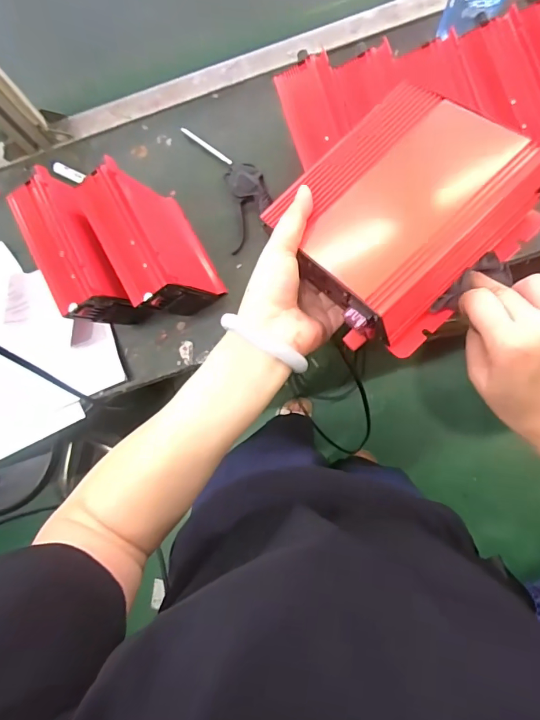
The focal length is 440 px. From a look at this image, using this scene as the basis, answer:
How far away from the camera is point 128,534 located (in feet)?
1.07

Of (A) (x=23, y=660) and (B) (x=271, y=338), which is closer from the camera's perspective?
(A) (x=23, y=660)

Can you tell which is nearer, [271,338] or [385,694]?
[385,694]

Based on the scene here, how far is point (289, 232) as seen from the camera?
335 millimetres

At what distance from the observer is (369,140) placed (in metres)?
0.36

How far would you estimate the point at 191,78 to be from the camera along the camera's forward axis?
2.226 ft

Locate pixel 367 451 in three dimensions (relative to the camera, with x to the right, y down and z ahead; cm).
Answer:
(29.0, 27.0, 128.6)

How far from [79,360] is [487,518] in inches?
45.97

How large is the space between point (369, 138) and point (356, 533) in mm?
311

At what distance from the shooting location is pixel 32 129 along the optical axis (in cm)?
64.9

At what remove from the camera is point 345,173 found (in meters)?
0.36

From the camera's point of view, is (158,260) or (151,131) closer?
(158,260)

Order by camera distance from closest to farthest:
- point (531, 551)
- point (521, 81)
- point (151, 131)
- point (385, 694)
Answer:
1. point (385, 694)
2. point (521, 81)
3. point (151, 131)
4. point (531, 551)

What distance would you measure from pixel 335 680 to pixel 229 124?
2.251ft

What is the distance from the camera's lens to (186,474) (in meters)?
0.33

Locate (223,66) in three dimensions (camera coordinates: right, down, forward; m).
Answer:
(-0.069, -0.442, 0.669)

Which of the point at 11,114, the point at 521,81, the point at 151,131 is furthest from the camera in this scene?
the point at 151,131

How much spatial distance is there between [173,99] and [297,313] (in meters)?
0.53

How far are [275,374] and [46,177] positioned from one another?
40.5 cm

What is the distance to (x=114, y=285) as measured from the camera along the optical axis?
546 mm

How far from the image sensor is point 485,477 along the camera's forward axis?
1.25 m

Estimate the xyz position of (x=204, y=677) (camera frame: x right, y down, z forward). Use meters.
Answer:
(-0.026, 0.127, 0.175)

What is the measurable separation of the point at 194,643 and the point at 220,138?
0.65 m
